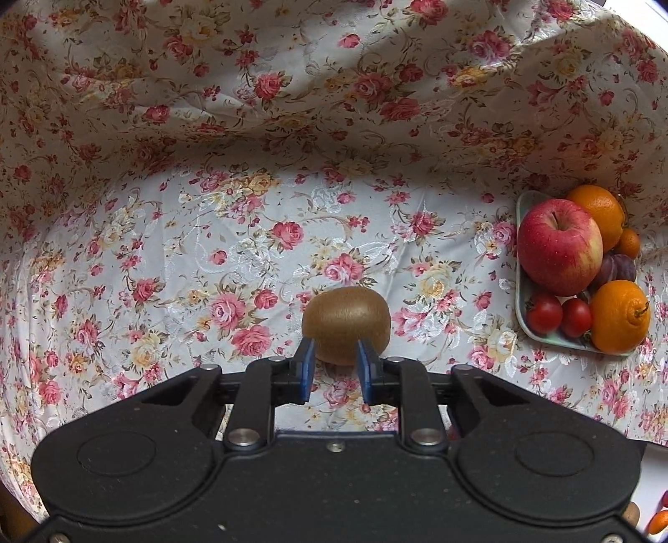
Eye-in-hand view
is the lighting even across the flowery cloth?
No, the top is in shadow and the middle is brighter.

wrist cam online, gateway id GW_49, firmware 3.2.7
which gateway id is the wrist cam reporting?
The gateway id is GW_49.

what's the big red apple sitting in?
It's in the tray on the right, with other fruit.

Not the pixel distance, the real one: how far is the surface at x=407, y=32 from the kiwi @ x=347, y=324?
8 in

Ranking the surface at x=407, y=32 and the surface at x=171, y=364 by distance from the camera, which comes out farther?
The surface at x=171, y=364

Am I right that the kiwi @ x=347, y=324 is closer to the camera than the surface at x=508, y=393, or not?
No

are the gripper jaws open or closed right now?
open

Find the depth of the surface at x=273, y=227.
10 in

